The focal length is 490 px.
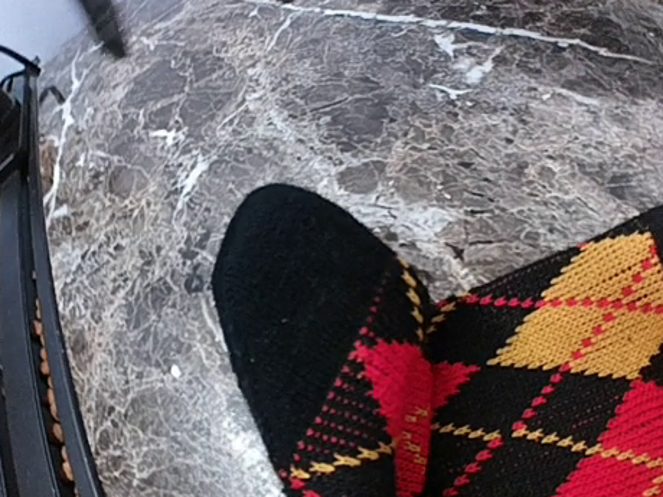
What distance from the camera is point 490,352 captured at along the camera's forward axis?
107 mm

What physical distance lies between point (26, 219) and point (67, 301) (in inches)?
4.08

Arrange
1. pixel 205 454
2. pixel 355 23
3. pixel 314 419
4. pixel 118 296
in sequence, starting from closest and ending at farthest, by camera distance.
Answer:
1. pixel 314 419
2. pixel 205 454
3. pixel 118 296
4. pixel 355 23

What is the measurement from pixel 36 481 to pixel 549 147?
0.686 feet

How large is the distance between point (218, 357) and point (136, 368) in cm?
3.4

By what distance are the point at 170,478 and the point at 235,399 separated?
1.21 inches

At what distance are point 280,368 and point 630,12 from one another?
207mm

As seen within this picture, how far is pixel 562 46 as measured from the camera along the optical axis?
172 millimetres

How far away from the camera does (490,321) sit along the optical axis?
11.1cm

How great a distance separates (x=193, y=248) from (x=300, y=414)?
0.113 m

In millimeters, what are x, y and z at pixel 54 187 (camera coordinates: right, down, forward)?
(-164, -37, 260)

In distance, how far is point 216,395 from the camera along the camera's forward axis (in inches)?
5.37

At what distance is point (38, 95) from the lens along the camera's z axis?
15.73 inches

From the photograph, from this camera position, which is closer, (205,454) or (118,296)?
(205,454)

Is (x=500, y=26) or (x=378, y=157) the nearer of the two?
(x=378, y=157)

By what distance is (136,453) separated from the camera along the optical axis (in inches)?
5.29

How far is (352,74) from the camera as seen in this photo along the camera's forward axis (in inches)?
8.19

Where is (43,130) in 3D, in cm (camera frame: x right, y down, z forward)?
(-22.0, -9.2, 32.9)

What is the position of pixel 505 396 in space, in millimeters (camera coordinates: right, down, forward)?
(38, 32, 100)

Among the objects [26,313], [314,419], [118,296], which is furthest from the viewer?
[26,313]

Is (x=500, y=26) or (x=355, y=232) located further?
(x=500, y=26)

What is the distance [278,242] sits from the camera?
0.092 meters

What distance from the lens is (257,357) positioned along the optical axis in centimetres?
8.5
